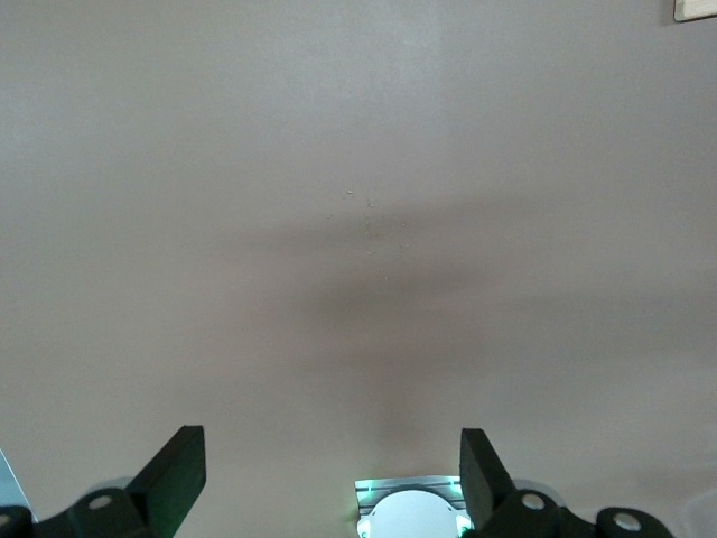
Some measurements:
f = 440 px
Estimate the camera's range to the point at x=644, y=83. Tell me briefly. Maybe 490 millimeters.
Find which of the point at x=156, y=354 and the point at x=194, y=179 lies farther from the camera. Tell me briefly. Farther: the point at x=156, y=354
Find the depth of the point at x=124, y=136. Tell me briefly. Somewhere near 537 millimeters.
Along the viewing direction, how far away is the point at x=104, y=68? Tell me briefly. Looks like 512 millimeters.
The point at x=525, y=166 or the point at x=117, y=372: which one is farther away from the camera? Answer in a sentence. The point at x=117, y=372 is the farther one.
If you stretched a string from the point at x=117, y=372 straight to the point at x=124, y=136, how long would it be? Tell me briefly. Somewhere around 350 millimeters.
